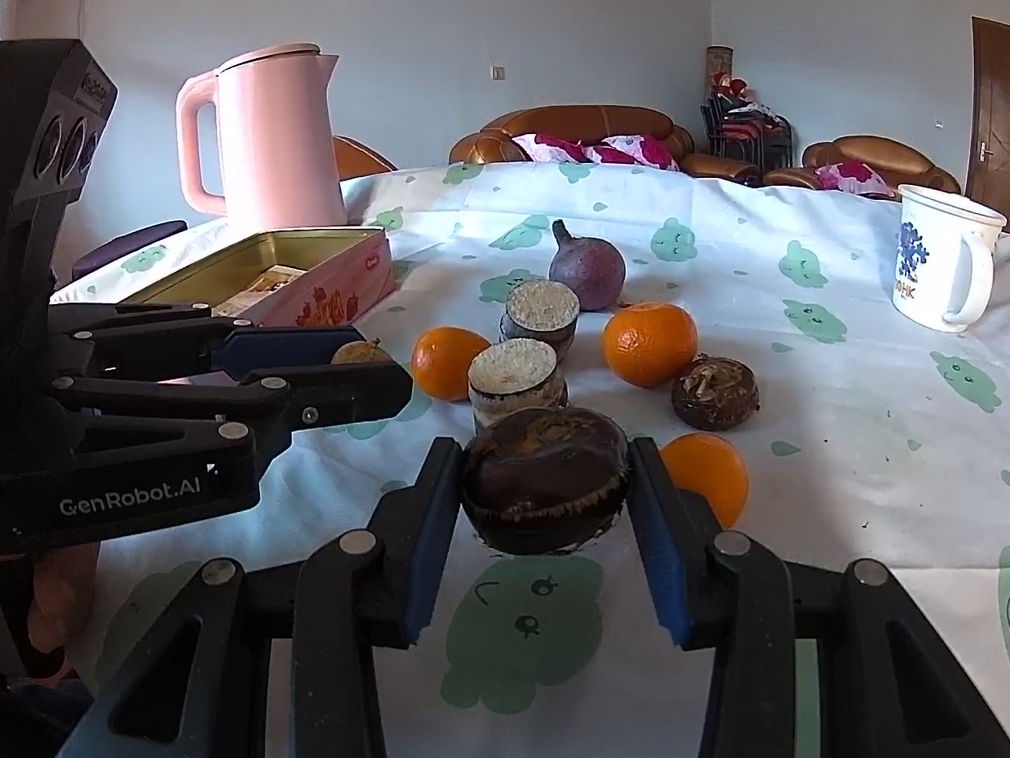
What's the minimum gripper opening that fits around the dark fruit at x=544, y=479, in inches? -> 1.5 in
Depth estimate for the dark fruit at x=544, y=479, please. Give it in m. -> 0.099 m
